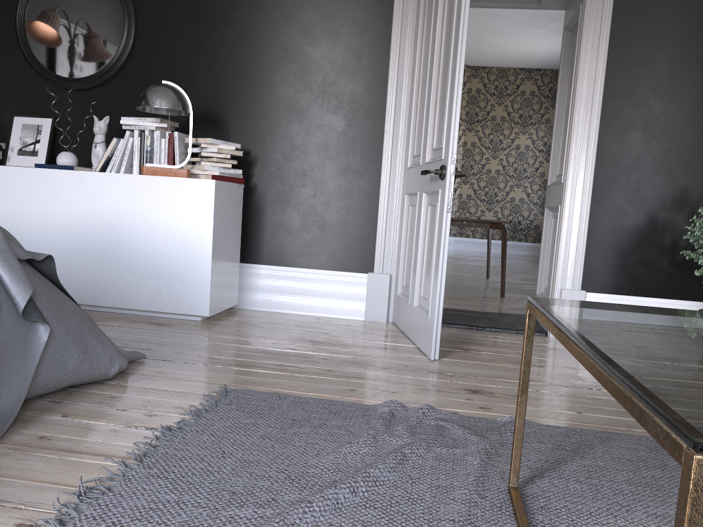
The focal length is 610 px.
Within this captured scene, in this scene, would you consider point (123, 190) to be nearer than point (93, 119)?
Yes

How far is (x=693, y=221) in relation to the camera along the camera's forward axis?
3940mm

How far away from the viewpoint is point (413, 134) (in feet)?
13.2

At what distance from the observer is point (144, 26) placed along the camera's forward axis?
4310mm

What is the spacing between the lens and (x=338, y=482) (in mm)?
1643

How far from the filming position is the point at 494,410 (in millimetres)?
2465

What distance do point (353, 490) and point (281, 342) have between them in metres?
1.84

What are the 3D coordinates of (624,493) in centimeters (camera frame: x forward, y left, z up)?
(176, -79, -63)

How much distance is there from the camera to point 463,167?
1291 cm

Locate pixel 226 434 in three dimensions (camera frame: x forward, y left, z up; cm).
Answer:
(200, 41, -52)

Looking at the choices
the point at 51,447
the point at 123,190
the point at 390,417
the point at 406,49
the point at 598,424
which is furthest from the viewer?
the point at 406,49

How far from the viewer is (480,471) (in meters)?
1.82

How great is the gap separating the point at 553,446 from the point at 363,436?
0.66 meters

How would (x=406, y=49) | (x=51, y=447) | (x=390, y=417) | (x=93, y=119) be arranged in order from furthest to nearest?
1. (x=93, y=119)
2. (x=406, y=49)
3. (x=390, y=417)
4. (x=51, y=447)

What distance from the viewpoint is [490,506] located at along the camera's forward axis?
1.62 meters

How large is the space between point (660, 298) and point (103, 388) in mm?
3436

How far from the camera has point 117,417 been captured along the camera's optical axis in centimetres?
209

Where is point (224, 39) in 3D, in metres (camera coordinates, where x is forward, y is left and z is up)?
(4.24, 0.89, 1.65)

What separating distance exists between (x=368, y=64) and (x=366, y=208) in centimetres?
98

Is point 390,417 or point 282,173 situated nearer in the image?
point 390,417

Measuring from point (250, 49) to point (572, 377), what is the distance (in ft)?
9.82

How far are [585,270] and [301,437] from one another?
8.99 ft

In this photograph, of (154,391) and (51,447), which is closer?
(51,447)
